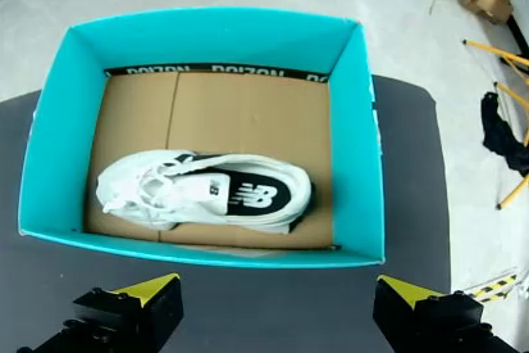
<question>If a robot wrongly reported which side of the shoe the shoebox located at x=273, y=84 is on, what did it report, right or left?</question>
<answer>Left.</answer>
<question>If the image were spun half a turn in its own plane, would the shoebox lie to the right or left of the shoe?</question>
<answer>Left.</answer>
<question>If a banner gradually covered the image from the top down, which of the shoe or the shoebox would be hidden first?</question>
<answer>The shoebox.</answer>
